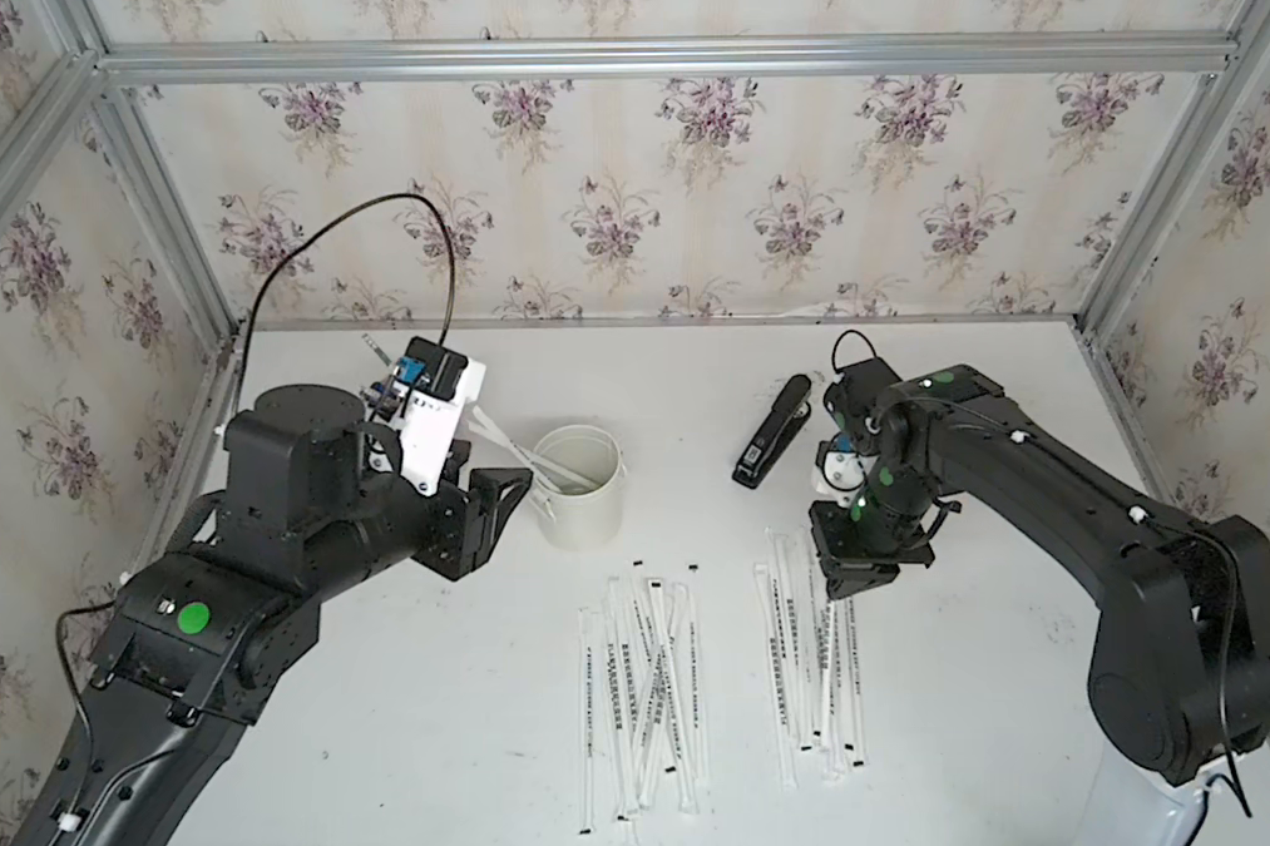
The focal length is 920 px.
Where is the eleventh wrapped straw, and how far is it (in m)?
(693, 611), 0.957 m
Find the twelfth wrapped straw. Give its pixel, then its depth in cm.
(611, 582), 98.6 cm
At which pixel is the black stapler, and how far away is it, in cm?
(782, 424), 108.5 cm
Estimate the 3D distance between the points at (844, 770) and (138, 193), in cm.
99.2
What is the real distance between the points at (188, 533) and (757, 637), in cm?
60.9
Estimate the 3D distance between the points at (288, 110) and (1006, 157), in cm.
83.9
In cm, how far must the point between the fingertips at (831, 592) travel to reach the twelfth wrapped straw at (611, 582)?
23.9
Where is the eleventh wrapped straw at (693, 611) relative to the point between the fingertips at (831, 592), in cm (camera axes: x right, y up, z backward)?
-12.8, -3.5, -7.4
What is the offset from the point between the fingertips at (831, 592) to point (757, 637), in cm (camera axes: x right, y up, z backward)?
-6.3, -5.8, -6.0
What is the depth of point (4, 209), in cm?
79.1
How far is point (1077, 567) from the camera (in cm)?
55.4
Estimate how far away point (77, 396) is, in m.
0.965
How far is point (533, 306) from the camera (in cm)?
125.3
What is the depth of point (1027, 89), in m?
1.032
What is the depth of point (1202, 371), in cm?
107.0
